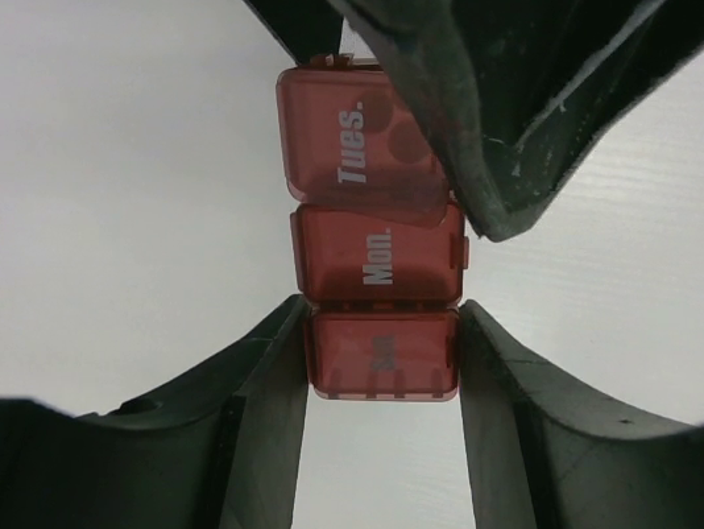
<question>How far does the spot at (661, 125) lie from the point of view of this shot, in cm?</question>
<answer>Approximately 22.7 cm.</answer>
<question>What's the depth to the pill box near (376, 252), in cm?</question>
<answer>11.8 cm, roughly.</answer>
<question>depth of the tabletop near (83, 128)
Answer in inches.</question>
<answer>11.1 in, roughly.</answer>
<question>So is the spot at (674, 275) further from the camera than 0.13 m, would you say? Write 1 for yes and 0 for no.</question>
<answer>1</answer>
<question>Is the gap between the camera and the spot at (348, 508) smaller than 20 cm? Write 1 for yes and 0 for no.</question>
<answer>0</answer>
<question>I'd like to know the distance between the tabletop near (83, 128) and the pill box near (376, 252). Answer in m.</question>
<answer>About 0.235 m.</answer>
